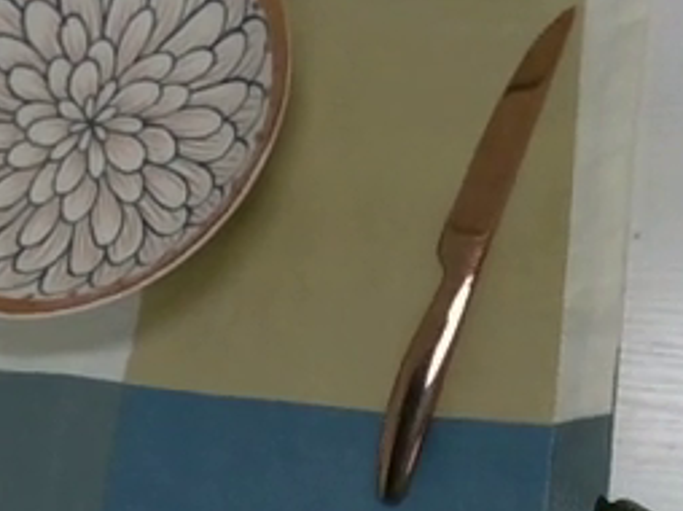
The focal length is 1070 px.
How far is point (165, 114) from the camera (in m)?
0.471
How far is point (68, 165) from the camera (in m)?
0.478
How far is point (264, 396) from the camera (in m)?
0.427
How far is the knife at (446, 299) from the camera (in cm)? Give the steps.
True span ≈ 19.9 cm
Opposite edges: (378, 490), (541, 34)
Span in pixels = √((541 - 378)² + (490 - 34)²) = 484 px
Depth = focal length · true span / span in pixels = 1070 · 19.9 / 484 = 44.0 cm
